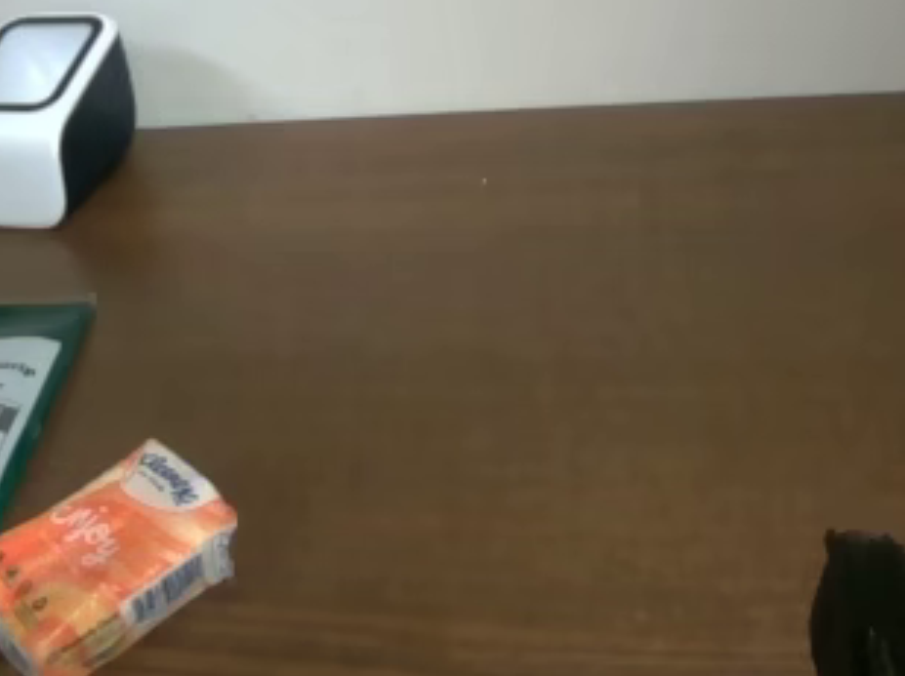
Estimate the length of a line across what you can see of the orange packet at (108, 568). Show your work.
Real size ~ 4.8 cm
Edges: (62, 504), (151, 628)
Size in pixels = sqrt((151 - 62)**2 + (628 - 504)**2) = 153 px
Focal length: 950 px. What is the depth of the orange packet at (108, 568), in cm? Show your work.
Distance = focal length * real size / size in pixels = 950 * 4.8 / 153 = 29.8 cm
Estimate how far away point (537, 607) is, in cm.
28.7
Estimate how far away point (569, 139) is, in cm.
56.9
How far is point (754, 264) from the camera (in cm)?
43.5
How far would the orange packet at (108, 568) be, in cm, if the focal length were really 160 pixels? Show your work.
Distance = focal length * real size / size in pixels = 160 * 4.8 / 153 = 5.0 cm
